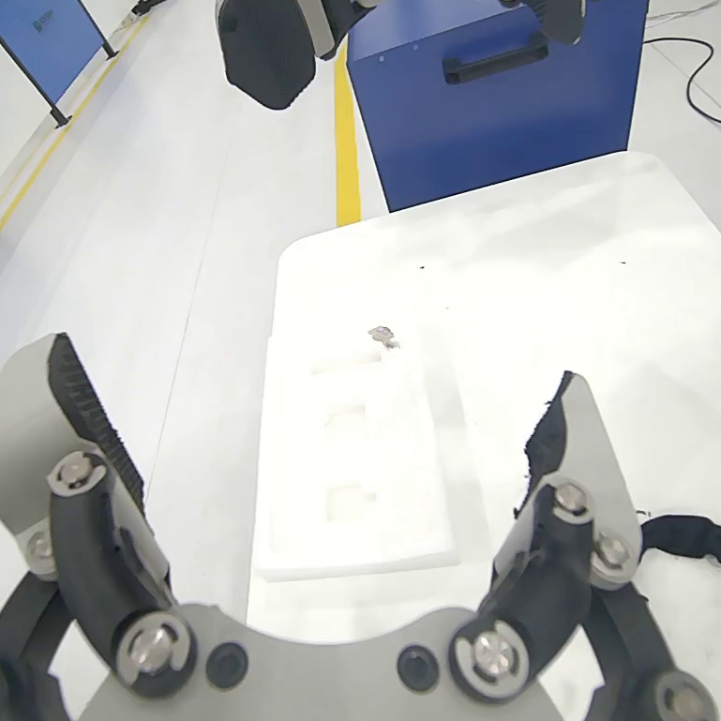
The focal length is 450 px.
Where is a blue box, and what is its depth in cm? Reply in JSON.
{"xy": [441, 138], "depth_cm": 72.1}
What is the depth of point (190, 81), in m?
3.287
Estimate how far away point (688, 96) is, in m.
1.528
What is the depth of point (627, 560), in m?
0.078
